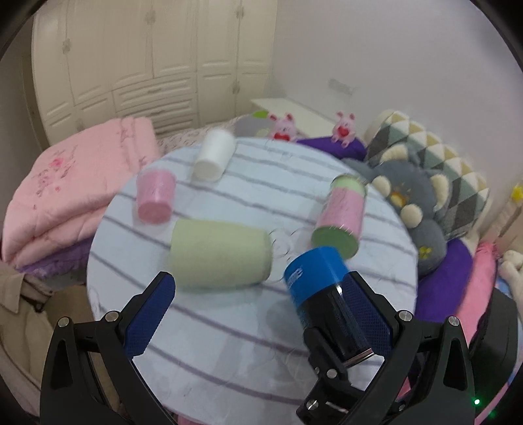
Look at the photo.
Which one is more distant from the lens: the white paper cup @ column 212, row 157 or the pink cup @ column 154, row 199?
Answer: The white paper cup is further away.
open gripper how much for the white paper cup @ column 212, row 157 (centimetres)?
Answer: roughly 5.8 cm
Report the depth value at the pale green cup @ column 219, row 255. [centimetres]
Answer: 19.1 cm or so.
